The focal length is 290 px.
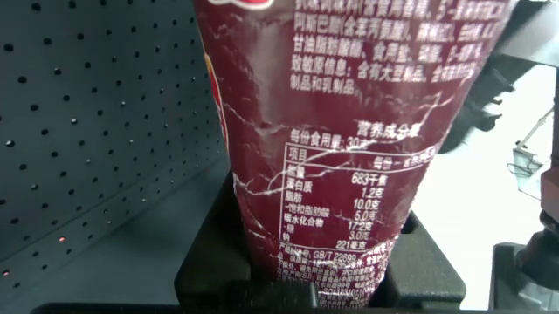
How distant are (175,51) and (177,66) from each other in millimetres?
19

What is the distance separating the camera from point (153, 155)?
1.236 ft

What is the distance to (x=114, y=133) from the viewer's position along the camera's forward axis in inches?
12.49

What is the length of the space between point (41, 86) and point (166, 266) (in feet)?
0.747

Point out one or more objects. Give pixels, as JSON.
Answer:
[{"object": "white nutrition panel", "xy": [349, 187]}, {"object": "tilted chip can", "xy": [332, 174]}]

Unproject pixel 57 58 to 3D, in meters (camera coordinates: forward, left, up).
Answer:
(0.242, 0.190, 0.087)

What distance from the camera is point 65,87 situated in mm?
256

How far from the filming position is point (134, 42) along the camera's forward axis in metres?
0.293

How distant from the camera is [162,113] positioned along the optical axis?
0.360 metres

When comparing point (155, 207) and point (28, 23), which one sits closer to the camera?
point (28, 23)

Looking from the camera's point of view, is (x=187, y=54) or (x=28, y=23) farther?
(x=187, y=54)

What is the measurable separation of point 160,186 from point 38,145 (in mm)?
168

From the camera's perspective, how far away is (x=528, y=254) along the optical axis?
0.453 metres

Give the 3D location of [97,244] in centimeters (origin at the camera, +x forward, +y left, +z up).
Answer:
(35.6, 22.9, -10.4)

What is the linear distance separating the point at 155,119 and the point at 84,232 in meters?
0.157

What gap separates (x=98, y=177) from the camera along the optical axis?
32.3 cm

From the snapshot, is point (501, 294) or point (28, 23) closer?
point (28, 23)

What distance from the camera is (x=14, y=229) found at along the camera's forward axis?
270mm
